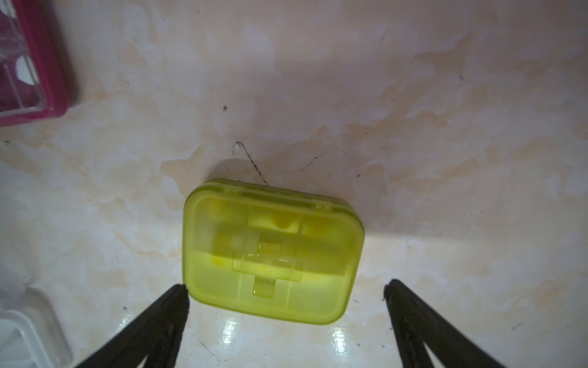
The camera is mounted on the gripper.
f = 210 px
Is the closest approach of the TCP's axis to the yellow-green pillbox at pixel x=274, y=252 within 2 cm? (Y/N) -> Y.
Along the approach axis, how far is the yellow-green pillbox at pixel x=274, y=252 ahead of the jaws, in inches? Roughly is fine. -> ~1 in.
